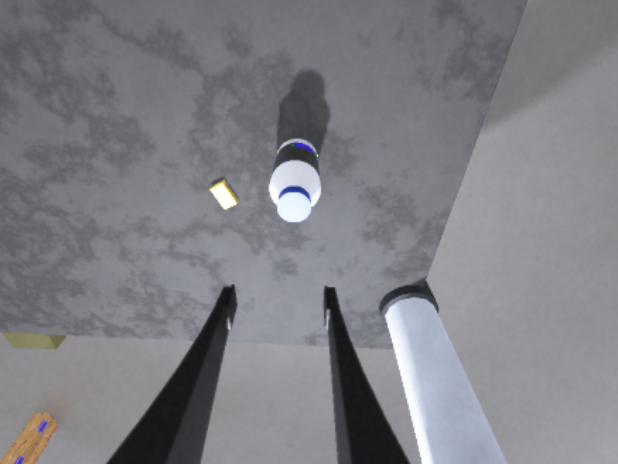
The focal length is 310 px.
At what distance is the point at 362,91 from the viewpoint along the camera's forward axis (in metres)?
0.334

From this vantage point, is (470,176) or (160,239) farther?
(470,176)

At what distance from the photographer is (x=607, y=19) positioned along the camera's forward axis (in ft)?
2.920

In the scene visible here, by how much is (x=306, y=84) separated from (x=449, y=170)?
0.200m

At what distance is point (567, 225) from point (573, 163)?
0.276 metres

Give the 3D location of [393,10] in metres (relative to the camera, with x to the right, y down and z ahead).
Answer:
(0.080, -0.209, 0.297)

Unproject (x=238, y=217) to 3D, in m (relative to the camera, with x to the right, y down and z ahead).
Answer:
(-0.096, -0.020, 0.416)

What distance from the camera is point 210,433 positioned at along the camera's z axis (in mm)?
2171

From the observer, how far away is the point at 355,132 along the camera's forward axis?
357mm

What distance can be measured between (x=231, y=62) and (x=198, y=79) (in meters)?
0.040

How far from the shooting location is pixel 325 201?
15.93 inches

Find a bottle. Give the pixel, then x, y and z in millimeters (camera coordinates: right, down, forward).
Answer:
(296, 180), at (-12, -47, 279)

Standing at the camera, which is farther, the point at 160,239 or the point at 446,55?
the point at 160,239

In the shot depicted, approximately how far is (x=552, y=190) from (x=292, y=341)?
117.1 centimetres

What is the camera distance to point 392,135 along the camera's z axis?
0.360 metres

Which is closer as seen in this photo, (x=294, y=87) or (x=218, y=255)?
(x=294, y=87)

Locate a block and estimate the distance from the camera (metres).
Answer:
(224, 194), 0.384 metres

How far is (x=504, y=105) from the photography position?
1008 millimetres

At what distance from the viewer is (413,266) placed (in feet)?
1.527
